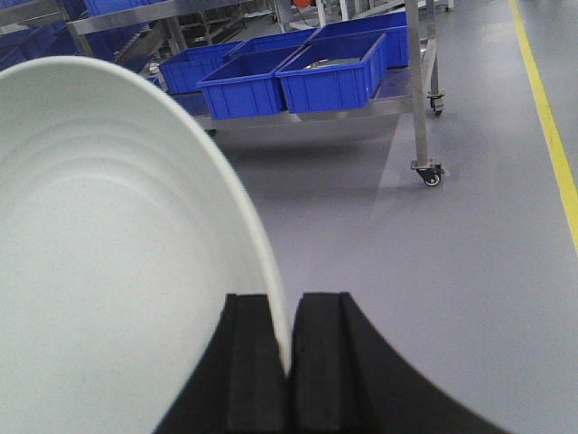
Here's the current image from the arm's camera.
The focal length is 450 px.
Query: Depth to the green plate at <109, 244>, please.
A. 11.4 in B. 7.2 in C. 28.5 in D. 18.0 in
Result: B.
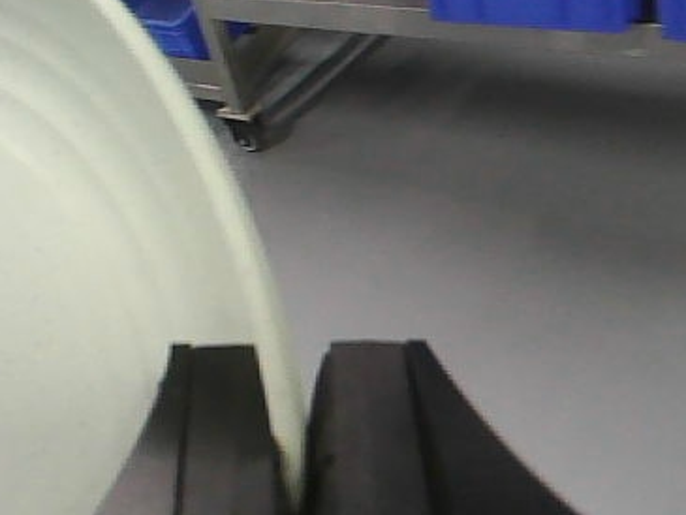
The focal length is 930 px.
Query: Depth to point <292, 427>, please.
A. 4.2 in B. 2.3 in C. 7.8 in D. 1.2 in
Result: A.
